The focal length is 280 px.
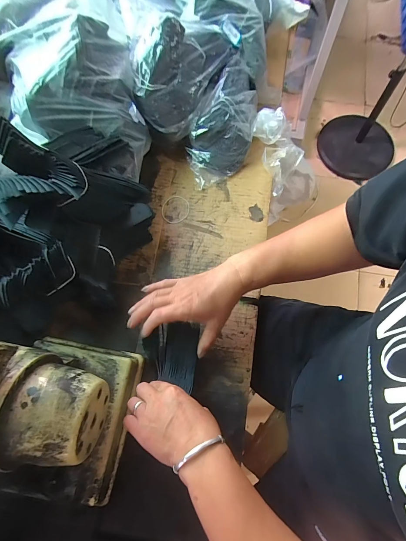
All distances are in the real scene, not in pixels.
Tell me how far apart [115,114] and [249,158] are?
10.07 inches

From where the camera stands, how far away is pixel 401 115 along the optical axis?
1651 millimetres

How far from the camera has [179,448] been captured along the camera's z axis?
0.858 feet

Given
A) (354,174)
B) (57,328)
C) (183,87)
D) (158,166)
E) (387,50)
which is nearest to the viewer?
(57,328)

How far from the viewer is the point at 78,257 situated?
492 millimetres

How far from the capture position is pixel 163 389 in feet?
1.040

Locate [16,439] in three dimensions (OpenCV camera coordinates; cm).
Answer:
(-17.2, 15.8, 23.1)

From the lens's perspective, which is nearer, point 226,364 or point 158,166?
point 226,364

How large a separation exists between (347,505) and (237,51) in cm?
73.8

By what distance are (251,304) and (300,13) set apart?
23.43 inches

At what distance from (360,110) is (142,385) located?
1.952 metres

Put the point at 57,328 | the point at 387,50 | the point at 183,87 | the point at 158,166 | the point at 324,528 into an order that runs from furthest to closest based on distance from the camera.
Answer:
the point at 387,50 → the point at 158,166 → the point at 183,87 → the point at 57,328 → the point at 324,528

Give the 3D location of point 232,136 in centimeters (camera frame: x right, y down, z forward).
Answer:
(5.5, -22.6, 56.5)

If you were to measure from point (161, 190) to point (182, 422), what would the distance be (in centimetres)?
44.7

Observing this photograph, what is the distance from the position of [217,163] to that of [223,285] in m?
0.308

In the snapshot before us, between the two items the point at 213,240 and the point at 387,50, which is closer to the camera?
the point at 213,240

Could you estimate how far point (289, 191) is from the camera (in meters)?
1.271

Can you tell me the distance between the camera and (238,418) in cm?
40.4

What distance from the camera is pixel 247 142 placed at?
0.578 metres

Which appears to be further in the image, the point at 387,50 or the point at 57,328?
the point at 387,50

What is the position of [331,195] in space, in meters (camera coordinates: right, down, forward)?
(0.676, -0.353, 1.561)

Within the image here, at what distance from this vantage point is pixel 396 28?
2016 mm

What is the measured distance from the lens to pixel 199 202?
1.886 ft
